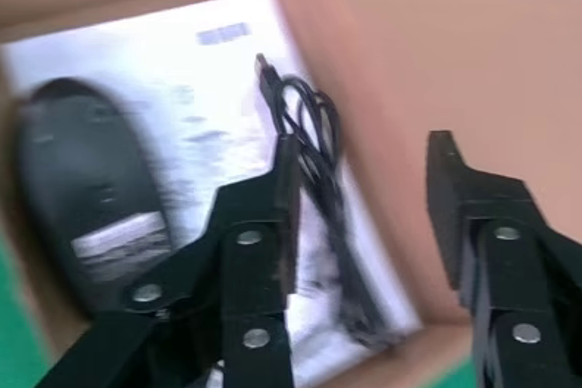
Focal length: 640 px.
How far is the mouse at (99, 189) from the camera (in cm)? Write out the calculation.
Physical size ≈ 5.5 cm
Endpoints: (31, 214), (152, 170)
Size in pixels = √((152 − 31)² + (214 − 170)²) = 129 px
Depth = focal length × physical size ÷ size in pixels = 640 × 5.5 ÷ 129 = 27.3 cm
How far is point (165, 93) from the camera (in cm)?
33.0
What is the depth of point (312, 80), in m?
0.352
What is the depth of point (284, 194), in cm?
13.0
